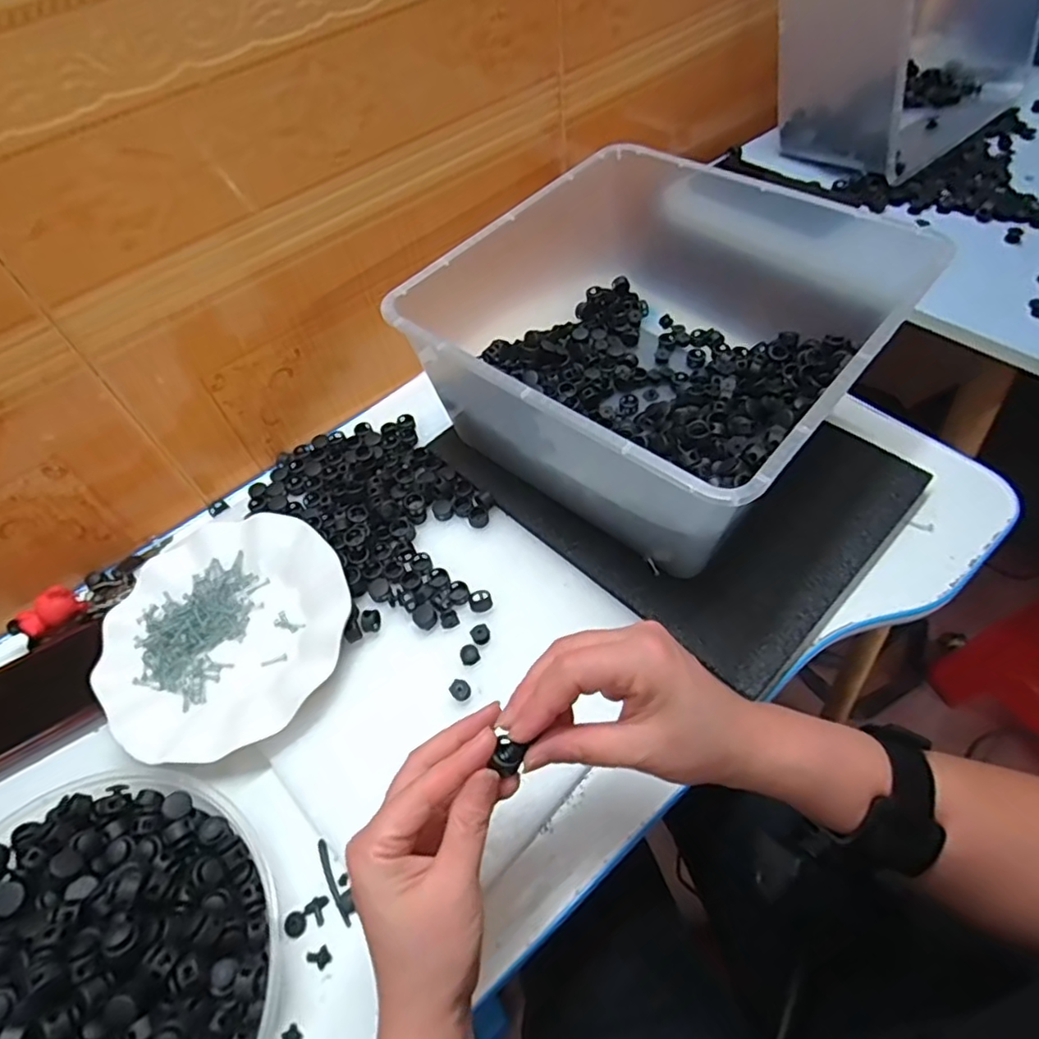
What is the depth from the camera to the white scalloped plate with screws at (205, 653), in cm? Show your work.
Edges: (102, 628), (345, 628)
Physical size across the line of sight ≈ 18.0 cm
Size in pixels = 345 - 102 = 243 px
Focal length ≈ 620 px
Distance = focal length * physical size / size in pixels = 620 * 18.0 / 243 = 45.9 cm
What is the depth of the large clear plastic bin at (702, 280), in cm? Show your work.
Edges: (932, 233), (660, 569)
Physical size across the line of sight ≈ 34.8 cm
Size in pixels = sqrt((932 - 660)^2 + (569 - 233)^2) = 432 px
Distance = focal length * physical size / size in pixels = 620 * 34.8 / 432 = 49.9 cm
